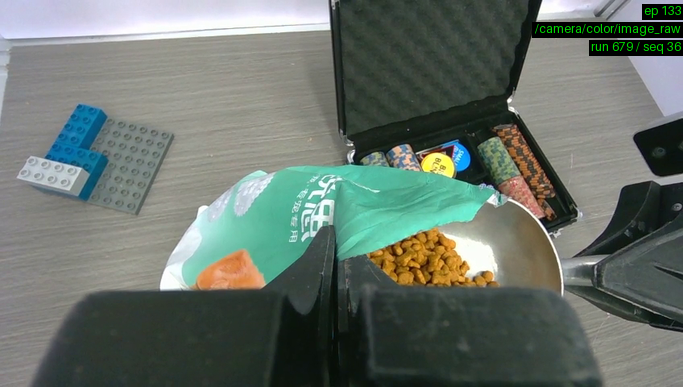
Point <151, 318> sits 0.032 meters from the camera.
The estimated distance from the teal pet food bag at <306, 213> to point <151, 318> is 0.120 meters.
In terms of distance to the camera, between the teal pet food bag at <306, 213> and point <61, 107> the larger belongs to point <61, 107>.
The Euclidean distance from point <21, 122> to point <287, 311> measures 0.646 meters.
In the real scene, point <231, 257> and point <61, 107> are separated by 0.520 meters, point to point.
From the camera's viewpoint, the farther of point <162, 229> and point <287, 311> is point <162, 229>.
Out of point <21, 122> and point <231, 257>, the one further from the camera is point <21, 122>.
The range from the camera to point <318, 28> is 0.627 meters.
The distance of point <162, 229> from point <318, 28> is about 0.431 meters.
